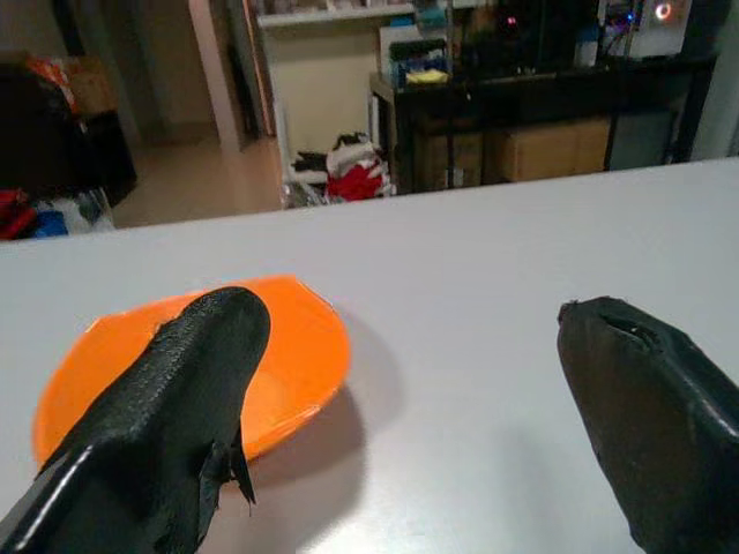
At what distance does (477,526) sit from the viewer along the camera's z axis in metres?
0.241

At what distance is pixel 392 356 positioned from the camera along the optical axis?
0.365 meters

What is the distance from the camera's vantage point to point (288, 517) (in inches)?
10.03

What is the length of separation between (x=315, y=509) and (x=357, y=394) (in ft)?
0.293

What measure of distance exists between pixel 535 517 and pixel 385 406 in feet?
0.374

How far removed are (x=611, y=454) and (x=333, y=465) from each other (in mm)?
230

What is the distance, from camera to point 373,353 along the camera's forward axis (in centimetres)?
37.0

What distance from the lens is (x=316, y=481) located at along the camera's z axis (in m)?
0.273

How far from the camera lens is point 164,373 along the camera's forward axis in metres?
0.066

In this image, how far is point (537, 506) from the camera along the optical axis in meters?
0.247

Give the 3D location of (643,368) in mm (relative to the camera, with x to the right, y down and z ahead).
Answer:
(42, 14, 75)

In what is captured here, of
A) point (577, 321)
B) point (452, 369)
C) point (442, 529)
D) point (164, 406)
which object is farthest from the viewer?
point (452, 369)

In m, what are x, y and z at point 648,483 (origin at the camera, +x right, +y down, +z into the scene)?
(0.038, 0.029, 0.066)

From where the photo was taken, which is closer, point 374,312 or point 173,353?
point 173,353

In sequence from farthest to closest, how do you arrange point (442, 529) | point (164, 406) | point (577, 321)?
point (442, 529), point (577, 321), point (164, 406)

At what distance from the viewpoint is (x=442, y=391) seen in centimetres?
32.8

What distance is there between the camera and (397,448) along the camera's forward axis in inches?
11.38

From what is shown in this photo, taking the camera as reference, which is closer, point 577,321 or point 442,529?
point 577,321

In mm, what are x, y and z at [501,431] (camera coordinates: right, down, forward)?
(78, 95, 292)

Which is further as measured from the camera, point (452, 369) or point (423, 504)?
point (452, 369)

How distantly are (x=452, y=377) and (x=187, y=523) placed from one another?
286mm

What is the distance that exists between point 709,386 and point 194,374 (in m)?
0.073

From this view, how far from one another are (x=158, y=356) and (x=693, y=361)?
79 millimetres
